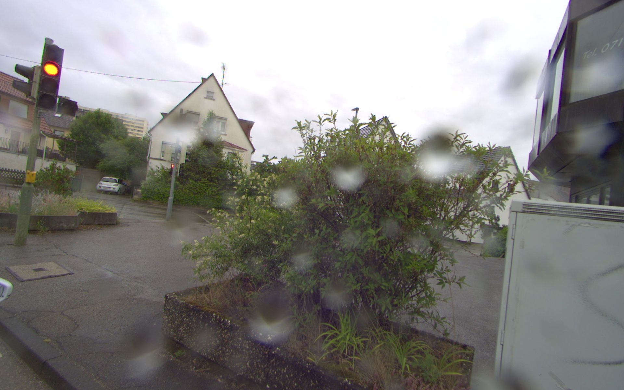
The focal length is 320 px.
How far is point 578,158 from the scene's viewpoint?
328 inches

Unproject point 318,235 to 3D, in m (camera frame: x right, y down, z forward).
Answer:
(0.04, 0.24, 2.47)

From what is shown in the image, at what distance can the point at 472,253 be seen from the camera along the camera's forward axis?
236 centimetres

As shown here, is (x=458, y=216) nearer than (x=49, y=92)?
Yes

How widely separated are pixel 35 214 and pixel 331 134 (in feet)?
24.3

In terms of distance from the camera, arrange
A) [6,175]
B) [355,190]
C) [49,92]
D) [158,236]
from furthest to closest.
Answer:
[6,175] > [158,236] > [49,92] > [355,190]

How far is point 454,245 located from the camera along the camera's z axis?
2.42 meters

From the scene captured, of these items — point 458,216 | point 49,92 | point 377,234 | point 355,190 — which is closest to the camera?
point 377,234

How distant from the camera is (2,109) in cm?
2653

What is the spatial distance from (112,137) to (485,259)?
43137mm

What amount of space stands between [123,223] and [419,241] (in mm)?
9853

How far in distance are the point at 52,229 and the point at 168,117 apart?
22.0 m

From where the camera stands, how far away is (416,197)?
2.05 metres

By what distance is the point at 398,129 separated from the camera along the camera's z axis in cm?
229

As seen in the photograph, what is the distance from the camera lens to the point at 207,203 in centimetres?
2459

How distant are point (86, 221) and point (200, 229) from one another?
11.0 ft

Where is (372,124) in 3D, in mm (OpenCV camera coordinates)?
(425, -548, 2296)

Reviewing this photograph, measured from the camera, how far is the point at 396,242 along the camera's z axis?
222cm

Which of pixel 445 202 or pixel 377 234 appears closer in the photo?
pixel 377 234

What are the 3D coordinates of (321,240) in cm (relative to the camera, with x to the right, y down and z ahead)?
(8, 34, 301)

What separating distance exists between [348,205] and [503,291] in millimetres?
5286

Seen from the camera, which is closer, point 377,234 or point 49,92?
point 377,234

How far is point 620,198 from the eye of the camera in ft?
25.9
